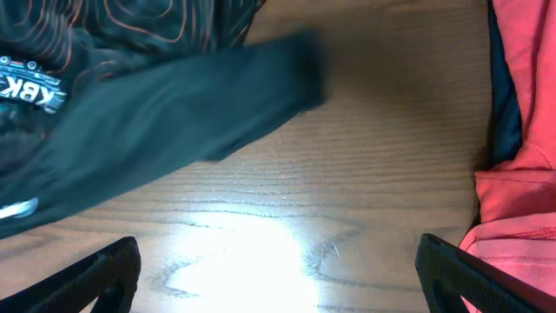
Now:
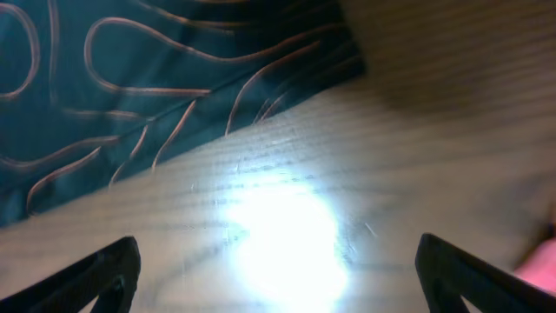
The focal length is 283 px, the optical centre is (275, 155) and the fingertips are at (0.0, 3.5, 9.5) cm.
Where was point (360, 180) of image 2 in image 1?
[326, 212]
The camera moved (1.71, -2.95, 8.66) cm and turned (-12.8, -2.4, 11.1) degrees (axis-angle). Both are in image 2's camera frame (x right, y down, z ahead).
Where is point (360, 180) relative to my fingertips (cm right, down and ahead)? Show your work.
Match in image 1: (326, 212)
Lens distortion: small
Without the rotation = (326, 212) rotated by (12.8, 2.4, -11.1) degrees = (341, 137)
Parallax in y = 137 − 180 = -43 px
Pixels from centre = 137 − 155 = -18 px
Depth = (focal length × move down − pixels from centre × move ahead) / parallax = (283 × (-2.95) − (-18) × 8.66) / (-43) = (-834.85 − (-155.88)) / (-43) = -678.97 / (-43) = 15.8 cm
Right of the camera = (x − centre x) × depth / focal length = (360 − 275) × 15.8 / 283 = 4.7 cm
Down from the camera = (y − centre y) × depth / focal length = (180 − 155) × 15.8 / 283 = 1.4 cm
From the fingertips = (right, down, depth) − fingertips = (4.7, 1.4, 15.8) − (0.0, 3.5, 9.5) = (4.7, -2.1, 6.3) cm
If I closed now, would that point be between the fingertips? no
